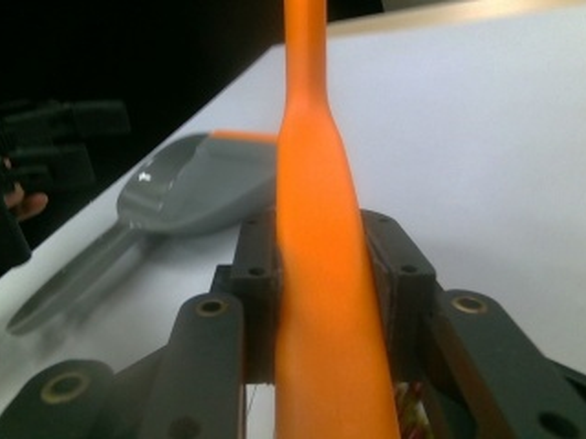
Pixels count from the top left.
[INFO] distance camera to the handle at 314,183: 0.09 meters.
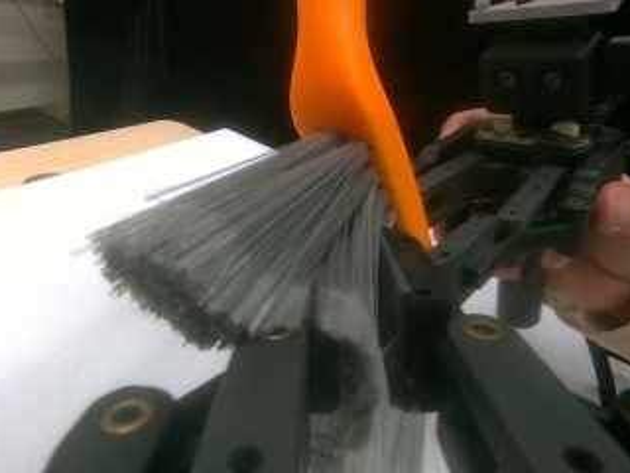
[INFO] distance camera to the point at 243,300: 0.08 meters.
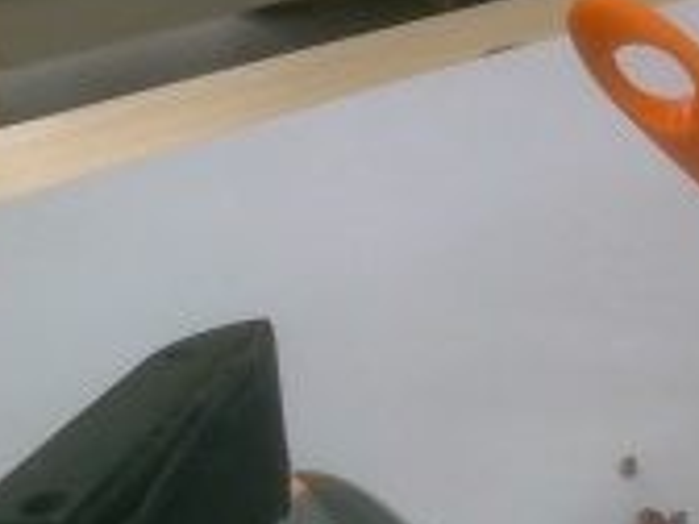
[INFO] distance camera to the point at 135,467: 0.07 meters.
